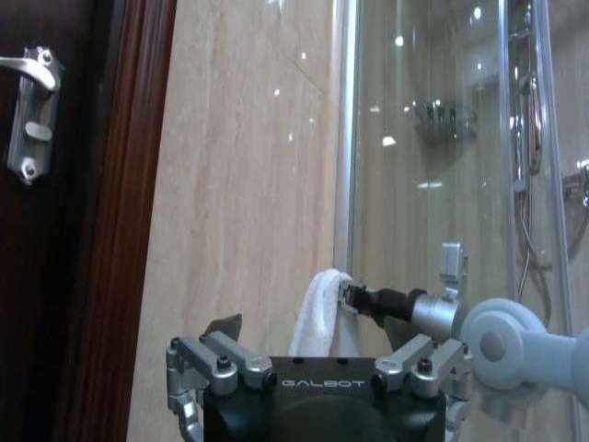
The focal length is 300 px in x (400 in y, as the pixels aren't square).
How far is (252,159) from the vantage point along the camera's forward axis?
587mm

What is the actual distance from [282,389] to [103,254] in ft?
1.131

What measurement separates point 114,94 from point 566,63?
1642 mm

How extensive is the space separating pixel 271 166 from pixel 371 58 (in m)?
0.445

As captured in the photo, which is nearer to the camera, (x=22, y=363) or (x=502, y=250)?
(x=22, y=363)

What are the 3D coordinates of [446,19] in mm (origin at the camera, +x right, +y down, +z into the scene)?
(361, -379, 755)

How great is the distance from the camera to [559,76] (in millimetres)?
1250

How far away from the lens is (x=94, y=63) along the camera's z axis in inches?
17.40

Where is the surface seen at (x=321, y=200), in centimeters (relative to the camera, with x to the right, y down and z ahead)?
(4.8, -3.9, 76.1)

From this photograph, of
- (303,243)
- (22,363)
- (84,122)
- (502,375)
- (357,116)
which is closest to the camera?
(502,375)

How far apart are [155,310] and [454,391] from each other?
0.407 meters

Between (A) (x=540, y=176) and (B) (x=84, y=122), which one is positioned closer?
(B) (x=84, y=122)

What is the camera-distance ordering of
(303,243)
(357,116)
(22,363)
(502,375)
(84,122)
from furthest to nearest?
1. (357,116)
2. (303,243)
3. (84,122)
4. (22,363)
5. (502,375)

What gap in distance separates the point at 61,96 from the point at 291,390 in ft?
1.647

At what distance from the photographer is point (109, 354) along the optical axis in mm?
363

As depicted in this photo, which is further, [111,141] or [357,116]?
[357,116]

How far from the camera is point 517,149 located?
2.008 feet

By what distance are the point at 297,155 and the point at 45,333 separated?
1.655ft

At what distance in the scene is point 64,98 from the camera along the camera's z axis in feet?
1.417

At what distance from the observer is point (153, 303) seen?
0.428m

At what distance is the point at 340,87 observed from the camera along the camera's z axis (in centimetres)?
86.3

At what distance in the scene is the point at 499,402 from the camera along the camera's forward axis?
34.1cm

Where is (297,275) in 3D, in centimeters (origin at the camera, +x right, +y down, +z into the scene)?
(-1.2, 9.3, 67.6)
